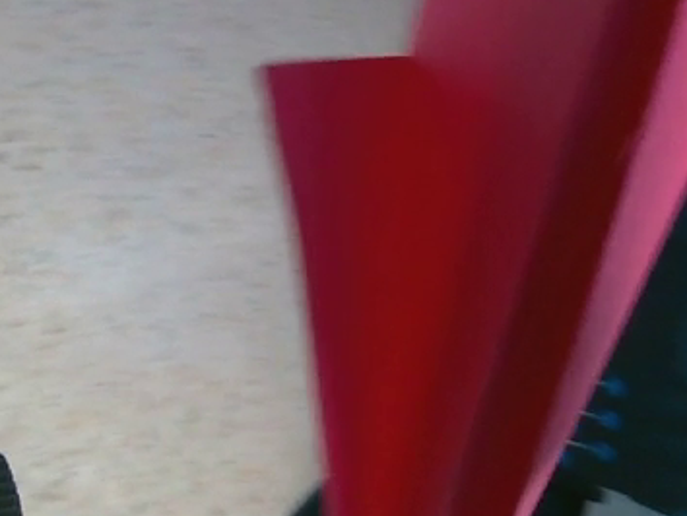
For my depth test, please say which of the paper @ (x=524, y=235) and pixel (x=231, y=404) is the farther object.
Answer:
Pixel (x=231, y=404).
